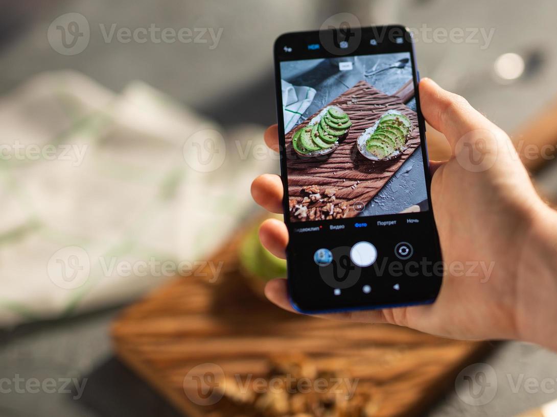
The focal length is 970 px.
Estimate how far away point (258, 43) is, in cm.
86.1
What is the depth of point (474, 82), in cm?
79.6
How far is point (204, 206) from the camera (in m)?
0.723
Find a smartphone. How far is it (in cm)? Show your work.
Position in the image: (355, 169)
Opposite edges: (340, 28), (369, 307)
Size in pixels = sqrt((369 - 340)^2 + (307 - 28)^2) = 281 px
Actual size: about 14.8 cm
Distance from the camera = focal length * actual size / size in pixels = 970 * 14.8 / 281 = 51.1 cm
